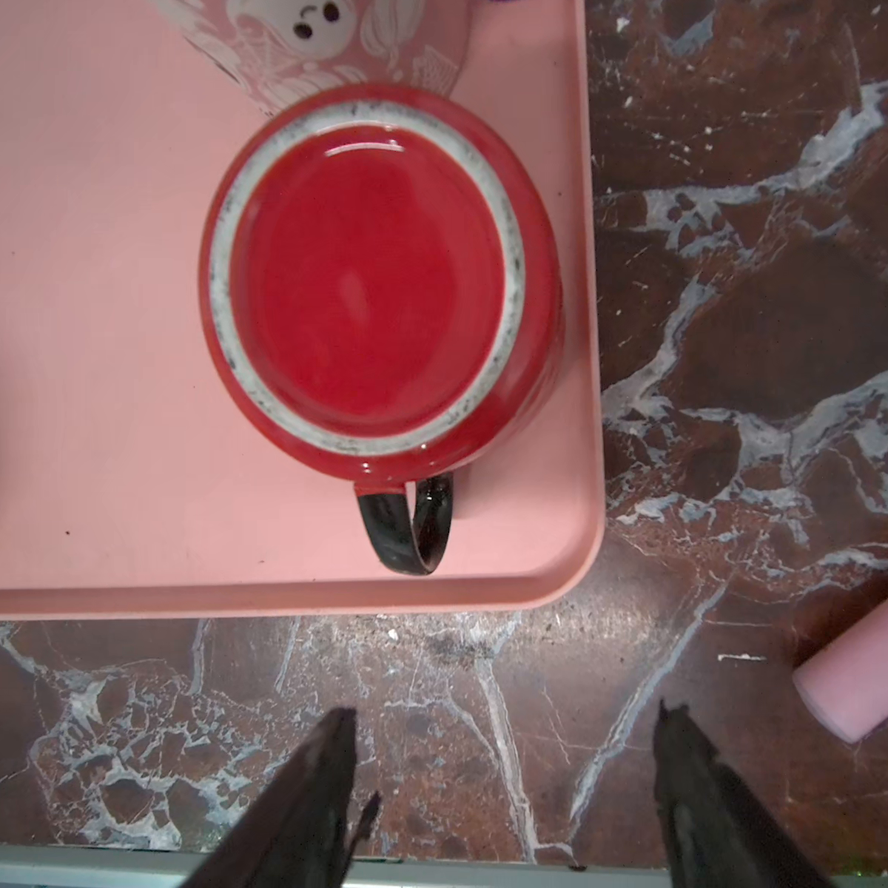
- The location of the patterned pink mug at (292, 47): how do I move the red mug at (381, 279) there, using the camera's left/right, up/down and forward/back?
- Left 0.029 m, then up 0.064 m, then forward 0.022 m.
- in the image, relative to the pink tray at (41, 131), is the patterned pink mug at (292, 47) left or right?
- Right.
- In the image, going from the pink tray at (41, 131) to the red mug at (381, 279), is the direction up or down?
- Down.
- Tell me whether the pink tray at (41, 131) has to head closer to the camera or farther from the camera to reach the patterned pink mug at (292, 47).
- Closer.
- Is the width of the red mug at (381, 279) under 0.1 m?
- Yes.
